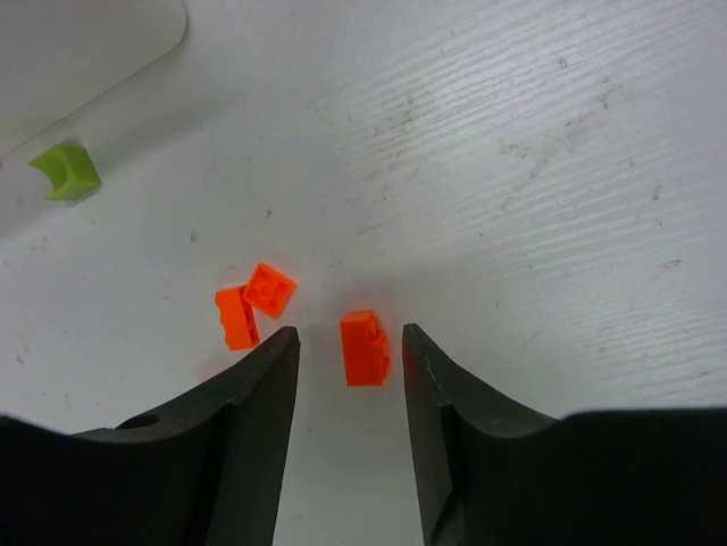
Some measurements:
If the green lego seen at (66, 165) were turned to face toward the small orange-red lego seen at (367, 361), which way would it face in the image, right or left? Answer: Right.
Seen from the camera, does reaching the small orange-red plastic brick seen at (268, 290) from its left put the hand between the green lego seen at (66, 165) and the small orange-red plastic brick seen at (268, 290)? Answer: Yes.
